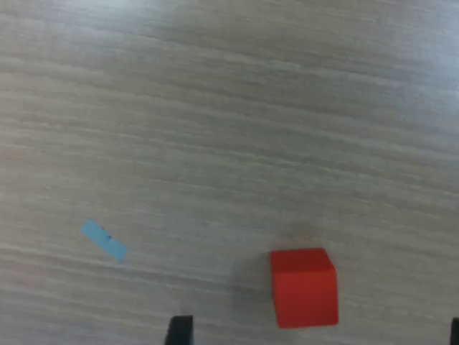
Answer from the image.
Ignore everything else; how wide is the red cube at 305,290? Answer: Roughly 1.0 inches.
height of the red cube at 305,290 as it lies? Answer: Its top is 1.0 inches up.
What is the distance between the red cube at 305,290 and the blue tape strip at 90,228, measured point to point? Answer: Close to 3.9 inches.
